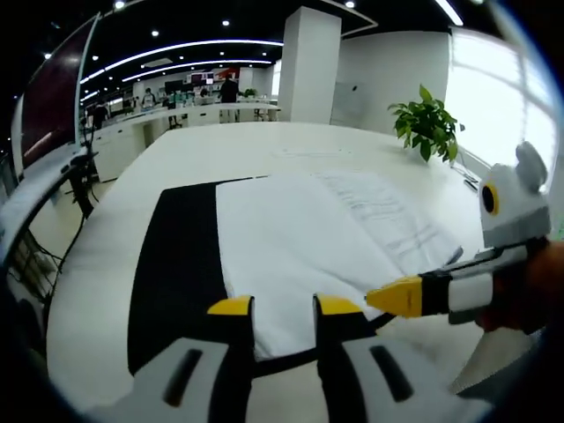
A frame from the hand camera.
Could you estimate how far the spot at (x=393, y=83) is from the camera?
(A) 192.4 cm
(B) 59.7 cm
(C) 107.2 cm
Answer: (A)
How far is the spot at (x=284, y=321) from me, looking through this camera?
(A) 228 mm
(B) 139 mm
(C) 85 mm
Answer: (B)
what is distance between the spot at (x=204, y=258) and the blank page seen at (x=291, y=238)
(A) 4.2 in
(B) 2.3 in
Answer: (A)
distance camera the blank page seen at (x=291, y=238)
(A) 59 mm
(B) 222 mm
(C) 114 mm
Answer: (B)
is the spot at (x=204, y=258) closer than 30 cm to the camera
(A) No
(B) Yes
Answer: (B)
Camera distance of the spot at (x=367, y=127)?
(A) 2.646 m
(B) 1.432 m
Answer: (A)
